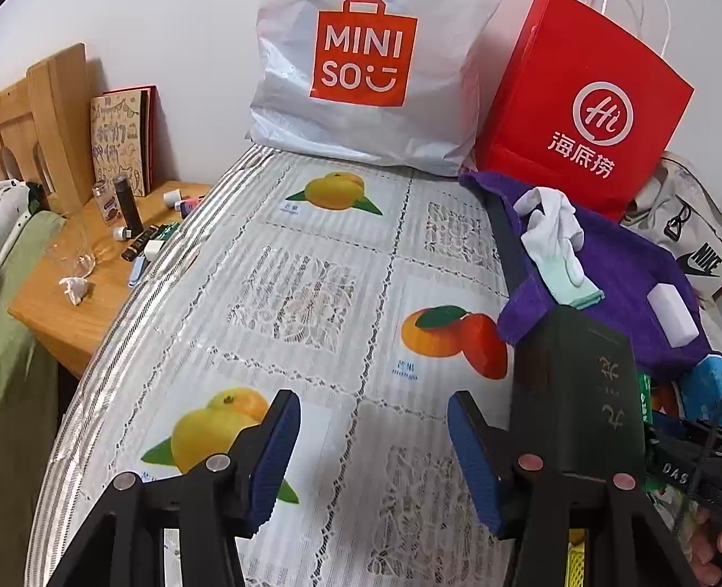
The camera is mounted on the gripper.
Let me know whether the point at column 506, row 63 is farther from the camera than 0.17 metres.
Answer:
yes
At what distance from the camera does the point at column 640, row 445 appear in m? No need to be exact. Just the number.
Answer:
0.13
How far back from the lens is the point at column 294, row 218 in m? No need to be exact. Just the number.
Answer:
0.28
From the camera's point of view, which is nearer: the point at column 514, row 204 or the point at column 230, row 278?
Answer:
point at column 230, row 278
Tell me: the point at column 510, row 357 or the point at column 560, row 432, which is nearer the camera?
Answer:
point at column 560, row 432
